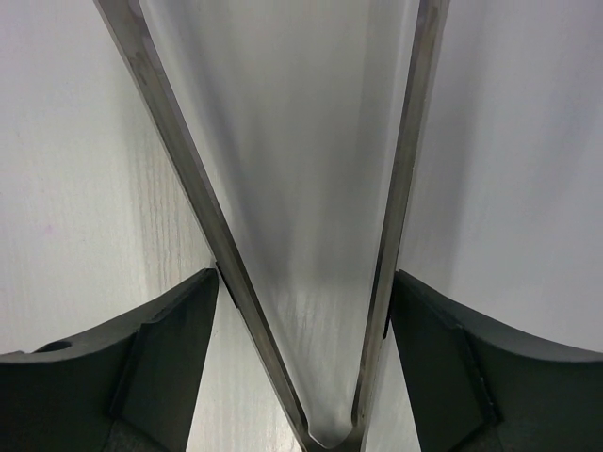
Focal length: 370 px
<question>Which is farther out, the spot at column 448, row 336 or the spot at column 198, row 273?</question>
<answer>The spot at column 198, row 273</answer>
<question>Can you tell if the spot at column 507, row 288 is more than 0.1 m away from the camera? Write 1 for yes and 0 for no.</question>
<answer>1</answer>
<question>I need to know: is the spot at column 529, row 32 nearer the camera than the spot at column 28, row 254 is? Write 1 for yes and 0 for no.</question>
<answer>1</answer>
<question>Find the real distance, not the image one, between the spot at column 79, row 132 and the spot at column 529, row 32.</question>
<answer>Approx. 0.158 m</answer>
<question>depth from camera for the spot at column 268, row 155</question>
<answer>Approx. 0.134 m</answer>
